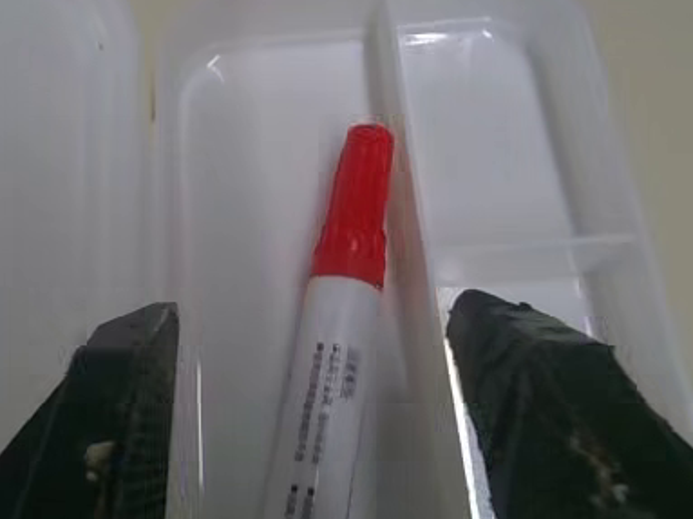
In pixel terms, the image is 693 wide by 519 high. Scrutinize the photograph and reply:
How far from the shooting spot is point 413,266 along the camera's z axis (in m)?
0.15

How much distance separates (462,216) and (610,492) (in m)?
0.10

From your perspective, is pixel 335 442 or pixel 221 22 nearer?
pixel 335 442

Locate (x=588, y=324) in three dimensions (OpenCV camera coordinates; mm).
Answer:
(49, 13, 153)

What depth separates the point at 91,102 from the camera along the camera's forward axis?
165mm

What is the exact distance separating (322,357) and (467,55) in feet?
0.28

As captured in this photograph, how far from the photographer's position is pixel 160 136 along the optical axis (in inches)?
6.42

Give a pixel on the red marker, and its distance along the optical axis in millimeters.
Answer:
[337,366], 137 millimeters

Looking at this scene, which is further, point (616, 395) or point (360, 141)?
point (360, 141)

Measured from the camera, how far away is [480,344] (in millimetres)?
97

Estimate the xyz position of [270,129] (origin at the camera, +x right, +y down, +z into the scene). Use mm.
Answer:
(-18, -30, 166)

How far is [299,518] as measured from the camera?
0.12m

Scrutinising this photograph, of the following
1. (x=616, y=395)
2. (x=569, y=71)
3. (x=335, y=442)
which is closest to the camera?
(x=616, y=395)

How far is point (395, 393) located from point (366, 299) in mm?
20

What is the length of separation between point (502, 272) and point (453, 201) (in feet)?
0.06

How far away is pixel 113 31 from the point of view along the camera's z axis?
0.17 metres

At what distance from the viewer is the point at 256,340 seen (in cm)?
14.8

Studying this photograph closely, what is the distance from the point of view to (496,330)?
9.2 centimetres
